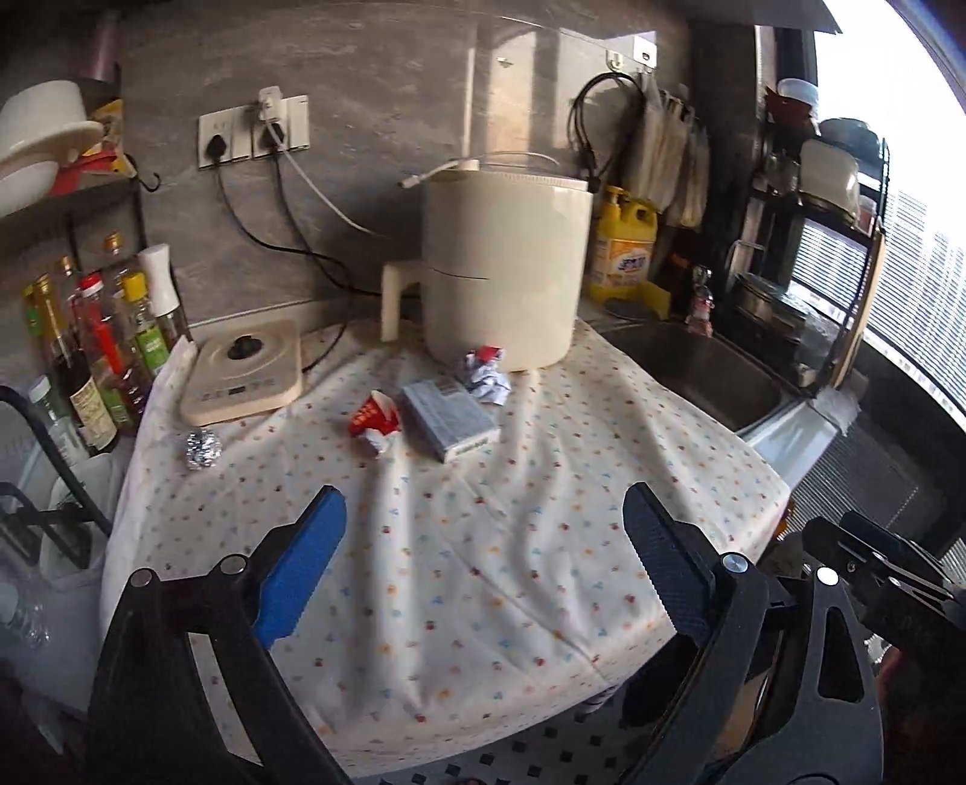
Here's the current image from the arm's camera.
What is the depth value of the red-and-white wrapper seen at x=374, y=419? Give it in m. around 0.372 m
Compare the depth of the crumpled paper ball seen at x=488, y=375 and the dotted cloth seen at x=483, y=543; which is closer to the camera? the dotted cloth
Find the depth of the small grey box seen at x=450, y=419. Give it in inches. around 14.7 in
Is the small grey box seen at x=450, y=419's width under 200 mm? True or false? true
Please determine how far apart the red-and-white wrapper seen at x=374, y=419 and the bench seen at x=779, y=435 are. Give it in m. around 0.547 m
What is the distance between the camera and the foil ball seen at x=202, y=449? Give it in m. around 0.296 m
